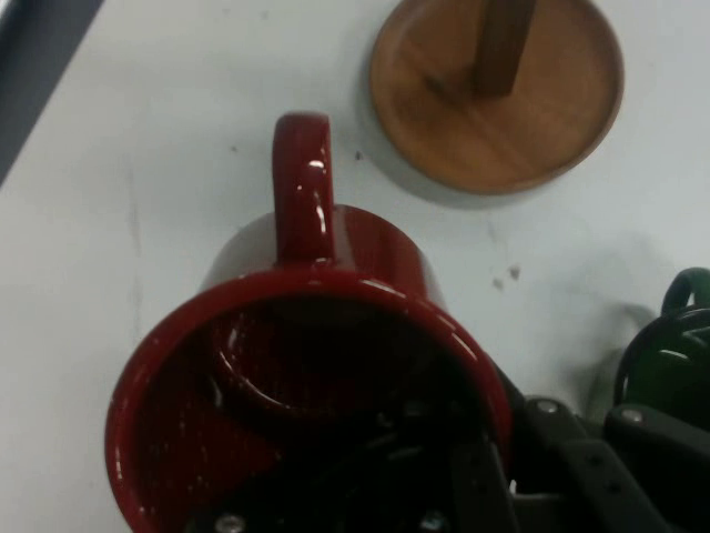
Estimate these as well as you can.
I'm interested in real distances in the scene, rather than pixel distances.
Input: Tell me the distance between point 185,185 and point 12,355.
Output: 5.6 in
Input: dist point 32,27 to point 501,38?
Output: 12.3 in
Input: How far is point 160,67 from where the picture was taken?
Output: 17.3 in
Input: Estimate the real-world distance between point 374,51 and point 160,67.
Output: 5.6 in
